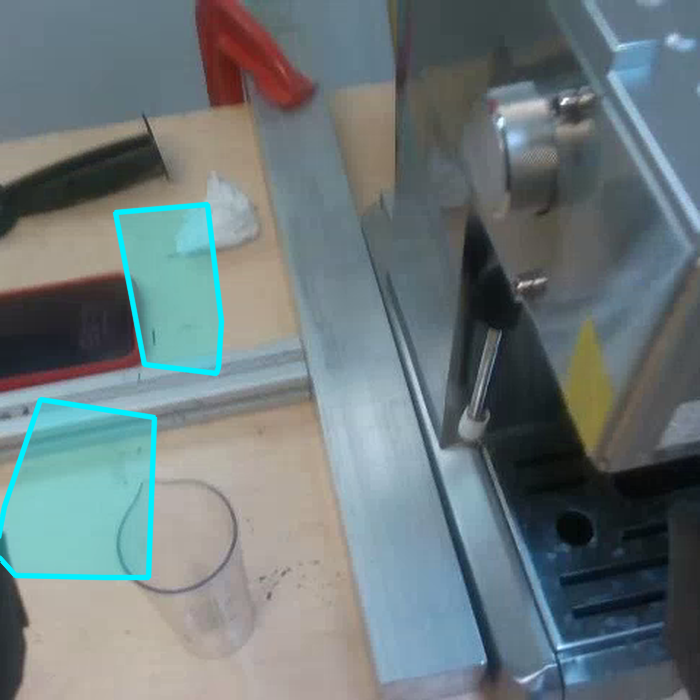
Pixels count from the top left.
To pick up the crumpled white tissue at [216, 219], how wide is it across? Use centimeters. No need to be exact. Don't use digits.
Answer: Four centimetres.
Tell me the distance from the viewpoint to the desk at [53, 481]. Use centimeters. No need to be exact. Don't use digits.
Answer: Fifty-three centimetres.
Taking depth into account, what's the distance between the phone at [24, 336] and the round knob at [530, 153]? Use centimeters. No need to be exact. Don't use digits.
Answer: Forty centimetres.
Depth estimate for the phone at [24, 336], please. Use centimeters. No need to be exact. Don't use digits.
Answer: Fifty-seven centimetres.
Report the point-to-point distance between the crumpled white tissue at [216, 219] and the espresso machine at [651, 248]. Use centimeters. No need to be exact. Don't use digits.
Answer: Forty-three centimetres.
